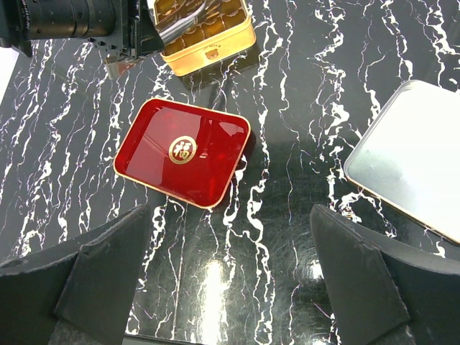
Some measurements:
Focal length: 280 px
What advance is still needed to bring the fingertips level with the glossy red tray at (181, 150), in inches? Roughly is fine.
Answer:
11 inches
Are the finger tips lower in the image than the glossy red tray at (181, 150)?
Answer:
Yes
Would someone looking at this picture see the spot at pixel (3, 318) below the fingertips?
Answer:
Yes
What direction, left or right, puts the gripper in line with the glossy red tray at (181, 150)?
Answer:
Left
